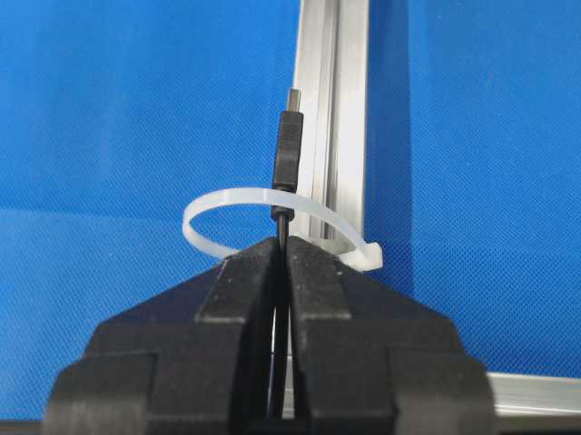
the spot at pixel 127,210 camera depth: 240mm
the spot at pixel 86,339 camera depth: 215mm
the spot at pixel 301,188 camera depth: 211mm
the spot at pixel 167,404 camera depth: 66mm
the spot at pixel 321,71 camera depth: 238mm
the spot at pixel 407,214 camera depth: 239mm
